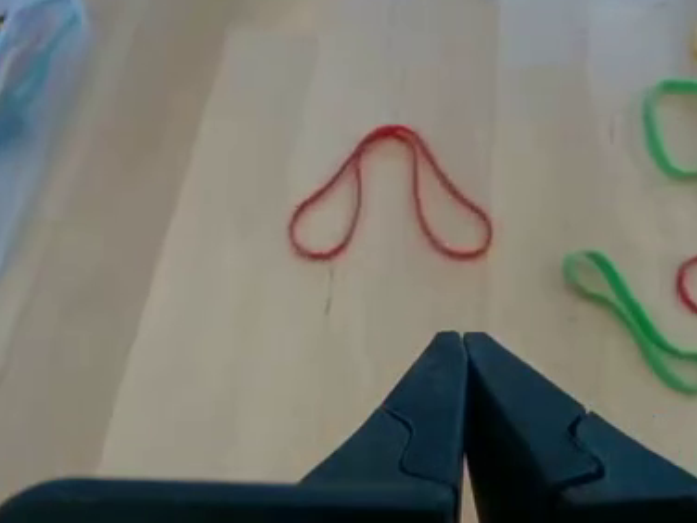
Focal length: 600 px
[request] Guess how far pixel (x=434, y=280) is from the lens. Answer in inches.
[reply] about 9.9 inches
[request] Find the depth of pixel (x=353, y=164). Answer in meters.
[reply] about 0.279 meters
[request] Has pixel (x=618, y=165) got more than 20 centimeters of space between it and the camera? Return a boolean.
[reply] true
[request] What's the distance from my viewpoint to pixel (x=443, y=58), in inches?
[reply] about 12.1 inches
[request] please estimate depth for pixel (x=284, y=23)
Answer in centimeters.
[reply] about 31.9 centimeters
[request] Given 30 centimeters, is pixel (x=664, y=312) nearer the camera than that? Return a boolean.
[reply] true
